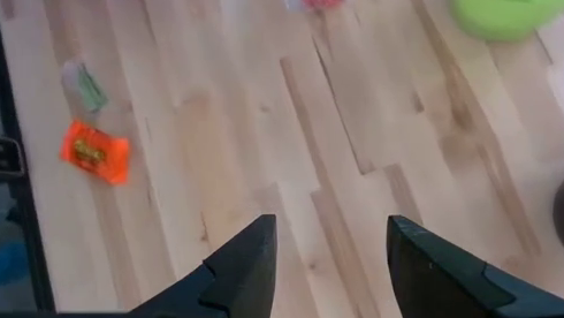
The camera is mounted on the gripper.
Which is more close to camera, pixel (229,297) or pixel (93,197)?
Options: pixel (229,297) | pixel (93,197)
pixel (229,297)
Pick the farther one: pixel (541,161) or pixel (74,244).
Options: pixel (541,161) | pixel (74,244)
pixel (74,244)
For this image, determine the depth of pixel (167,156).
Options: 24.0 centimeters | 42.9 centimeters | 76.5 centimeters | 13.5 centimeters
42.9 centimeters
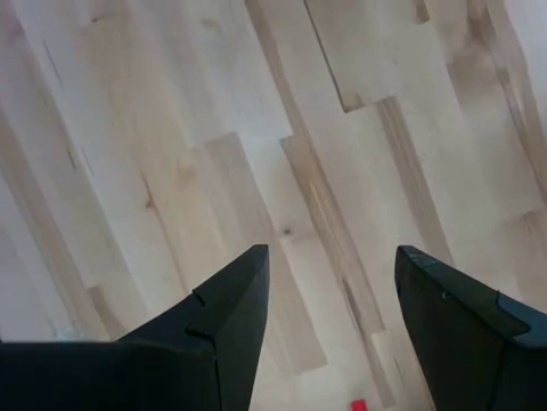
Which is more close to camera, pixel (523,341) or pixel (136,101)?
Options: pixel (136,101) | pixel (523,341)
pixel (523,341)
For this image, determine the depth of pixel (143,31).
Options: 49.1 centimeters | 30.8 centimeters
30.8 centimeters
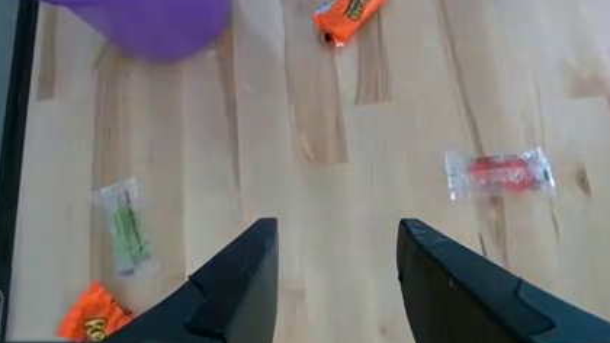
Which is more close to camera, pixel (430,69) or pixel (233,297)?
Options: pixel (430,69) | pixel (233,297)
pixel (233,297)
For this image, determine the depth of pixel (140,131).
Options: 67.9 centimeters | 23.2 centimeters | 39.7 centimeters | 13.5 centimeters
39.7 centimeters
